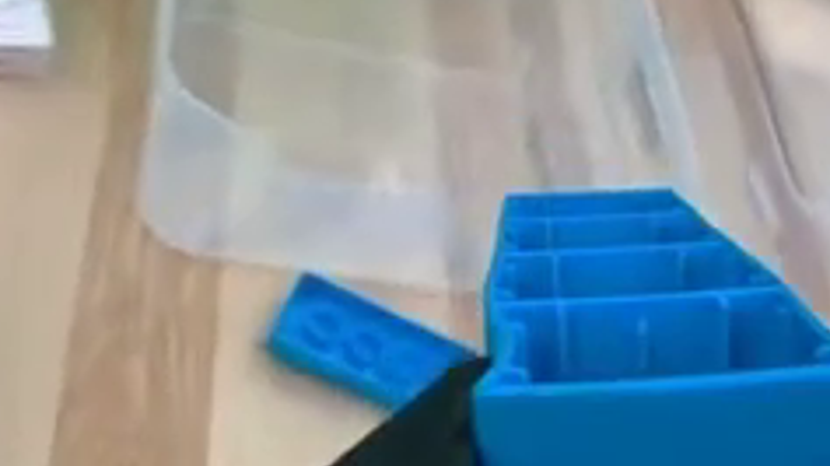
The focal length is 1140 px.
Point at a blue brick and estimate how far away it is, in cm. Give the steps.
Pixel: (337, 338)
Endpoints: (347, 392), (385, 309)
Span in the image = √((385 − 347)² + (392 − 309)²) = 91 px
Real span ≈ 3.4 cm
Depth = focal length × real span / span in the image = 1140 × 3.4 / 91 = 42.6 cm
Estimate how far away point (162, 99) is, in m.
0.352
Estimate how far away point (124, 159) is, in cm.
41.8
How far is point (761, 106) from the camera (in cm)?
62.9
